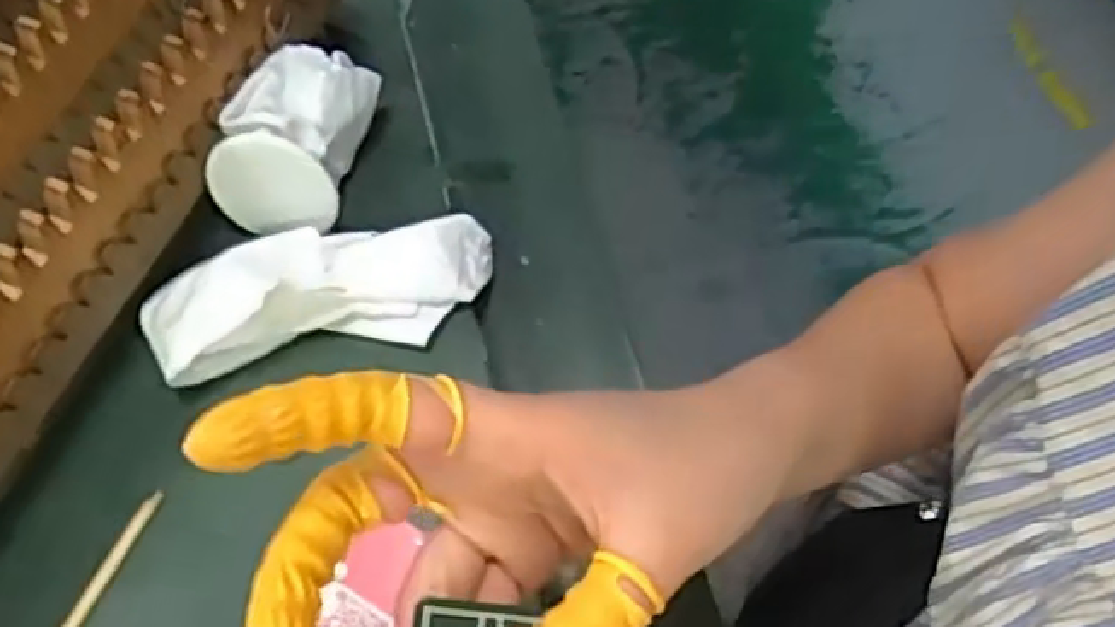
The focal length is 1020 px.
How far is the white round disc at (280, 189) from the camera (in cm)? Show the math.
Edge pixels: (205, 183), (336, 183)
True span: about 5.3 cm
Span in the image = 336 - 205 = 131 px
Distance from the camera = focal length * true span / span in the image = 1020 * 5.3 / 131 = 41.3 cm
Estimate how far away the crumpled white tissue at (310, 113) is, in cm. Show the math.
Edge pixels: (246, 78), (368, 128)
True span: about 5.7 cm
Span in the image = sqrt((368 - 246)^2 + (128 - 78)^2) = 132 px
Distance from the camera = focal length * true span / span in the image = 1020 * 5.7 / 132 = 44.0 cm
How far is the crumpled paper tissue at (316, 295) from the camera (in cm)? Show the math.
Edge pixels: (139, 326), (493, 263)
True span: about 14.3 cm
Span in the image = sqrt((493 - 139)^2 + (326 - 263)^2) = 360 px
Distance from the camera = focal length * true span / span in the image = 1020 * 14.3 / 360 = 40.5 cm
